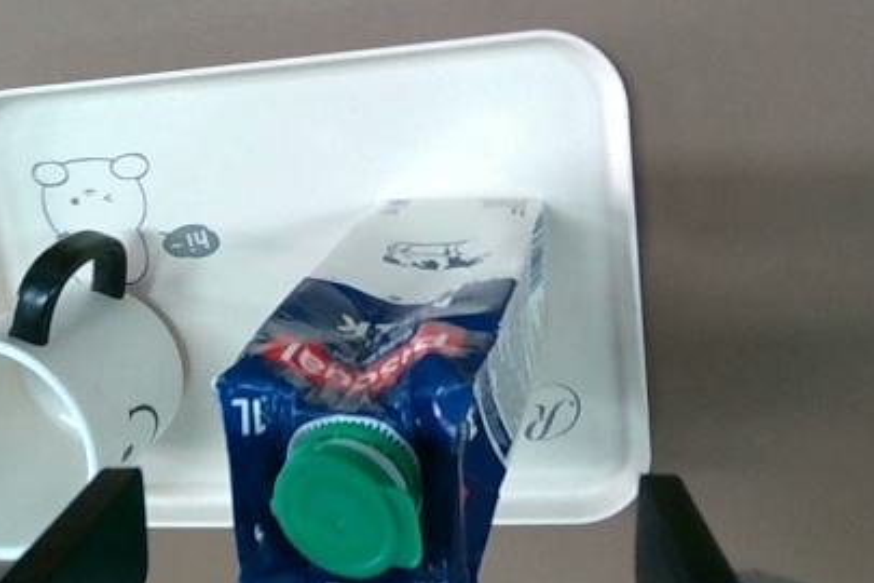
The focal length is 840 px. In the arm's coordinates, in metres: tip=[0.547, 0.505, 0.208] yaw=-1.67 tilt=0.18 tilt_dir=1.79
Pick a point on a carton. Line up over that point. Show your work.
Carton: pixel (374, 383)
Spot straight below the gripper: (403, 484)
Gap right in the image ≈ -0.013 m
Gap up in the image ≈ 0.010 m
Image right, in the arm's axes = (cos(yaw), sin(yaw)) = (cos(-1.67), sin(-1.67)) = (-0.099, -0.995)
Image up, in the arm's axes = (-sin(yaw), cos(yaw)) = (0.995, -0.099)
Move = gap right * image right + gap up * image up = -0.013 * (-0.099, -0.995) + 0.010 * (0.995, -0.099) = (0.011, 0.012) m
Goal = tip + move = (0.547, 0.505) + (0.011, 0.012) = (0.558, 0.517) m
Length of the move = sqrt(0.011^2 + 0.012^2) = 0.016 m
Lined up already (within 0.02 m)? 0.016 < 0.02, so yes
